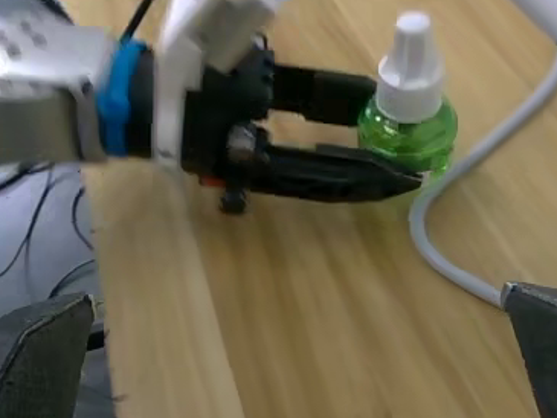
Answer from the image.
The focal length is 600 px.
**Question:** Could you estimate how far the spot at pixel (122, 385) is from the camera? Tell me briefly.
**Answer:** Approximately 0.244 m.

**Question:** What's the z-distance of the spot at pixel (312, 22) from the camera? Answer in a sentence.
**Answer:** I'd say 0.392 m.

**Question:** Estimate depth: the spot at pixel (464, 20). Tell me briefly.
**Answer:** Close to 0.381 m.

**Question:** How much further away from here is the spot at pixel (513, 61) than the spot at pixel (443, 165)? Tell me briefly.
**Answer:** Just about 0.054 m.

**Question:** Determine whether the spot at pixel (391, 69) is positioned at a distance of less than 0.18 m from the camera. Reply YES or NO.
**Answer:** NO.

